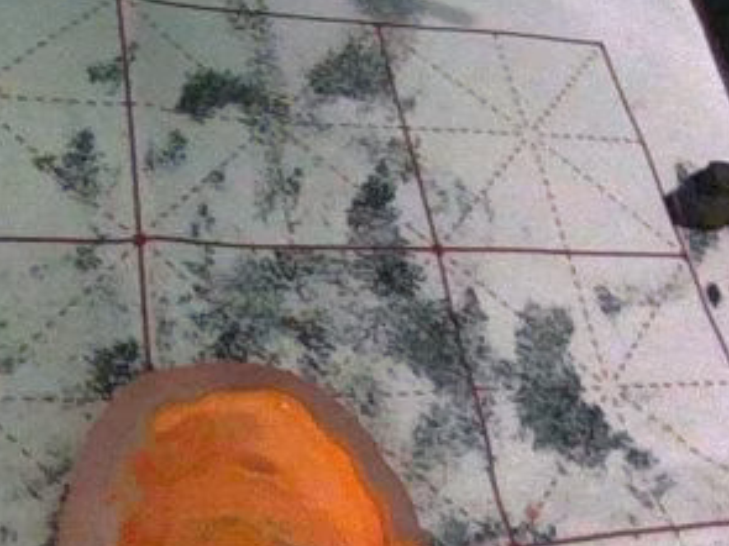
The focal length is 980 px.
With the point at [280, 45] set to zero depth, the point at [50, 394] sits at -9.5 cm.
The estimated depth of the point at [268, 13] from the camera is 35.2 cm.
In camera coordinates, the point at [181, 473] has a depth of 24.0 cm.
